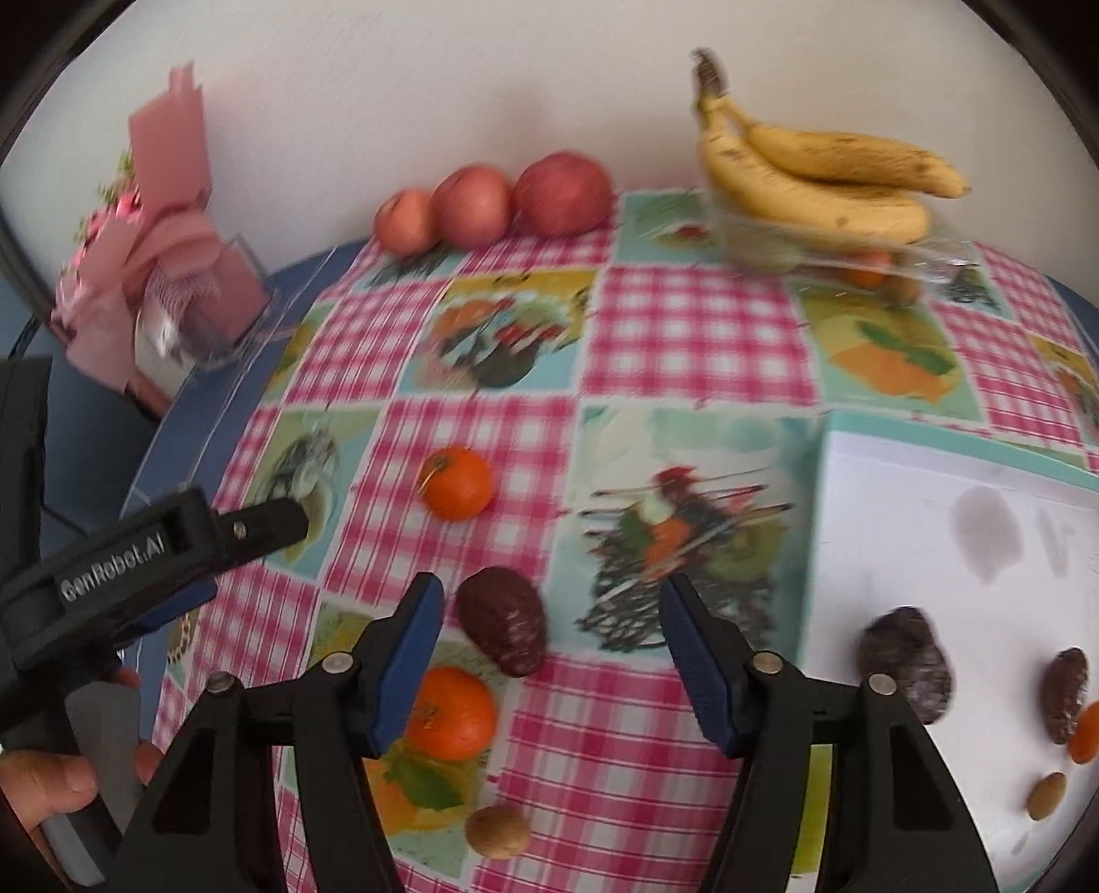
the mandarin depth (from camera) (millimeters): 175
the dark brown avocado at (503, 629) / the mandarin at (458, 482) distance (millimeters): 65
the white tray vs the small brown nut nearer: small brown nut
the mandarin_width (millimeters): 34
